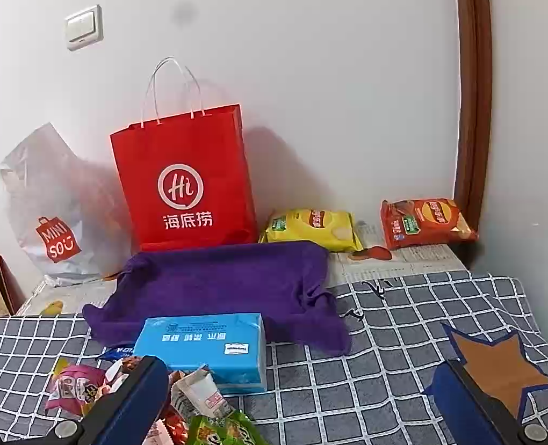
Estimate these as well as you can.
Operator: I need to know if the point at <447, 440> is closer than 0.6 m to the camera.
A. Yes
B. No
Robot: A.
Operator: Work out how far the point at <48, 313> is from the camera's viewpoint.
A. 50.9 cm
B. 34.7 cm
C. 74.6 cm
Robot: A.
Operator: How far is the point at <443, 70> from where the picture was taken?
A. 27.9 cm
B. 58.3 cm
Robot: B.
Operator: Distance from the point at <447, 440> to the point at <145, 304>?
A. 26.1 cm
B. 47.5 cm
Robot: B.
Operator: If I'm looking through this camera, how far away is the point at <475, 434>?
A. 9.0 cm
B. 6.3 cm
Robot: B.
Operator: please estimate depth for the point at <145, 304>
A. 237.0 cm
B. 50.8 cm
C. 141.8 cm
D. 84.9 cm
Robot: B.
